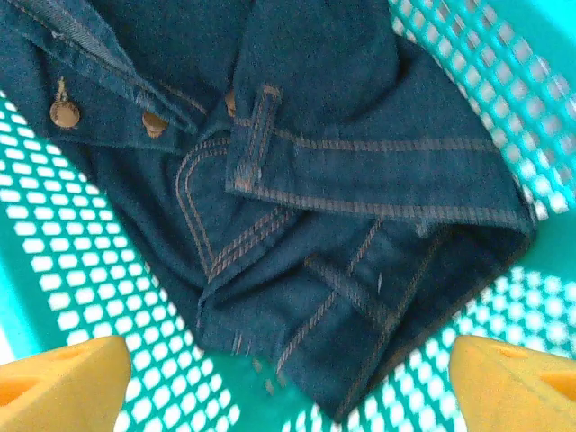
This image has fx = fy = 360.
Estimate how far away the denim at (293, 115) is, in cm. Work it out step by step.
True size: about 19.4 cm
Endpoints: (132, 239), (396, 36)
Apparent size = sqrt((396 - 132)^2 + (239 - 36)^2) = 333 px
Distance = focal length * true size / apparent size = 360 * 19.4 / 333 = 21.0 cm
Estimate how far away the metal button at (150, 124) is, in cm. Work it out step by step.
True size: about 1.5 cm
Endpoints: (142, 119), (162, 131)
Apparent size = sqrt((162 - 142)^2 + (131 - 119)^2) = 23 px
Distance = focal length * true size / apparent size = 360 * 1.5 / 23 = 23.5 cm
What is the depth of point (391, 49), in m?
0.186
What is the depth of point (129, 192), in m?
0.223
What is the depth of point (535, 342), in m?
0.149
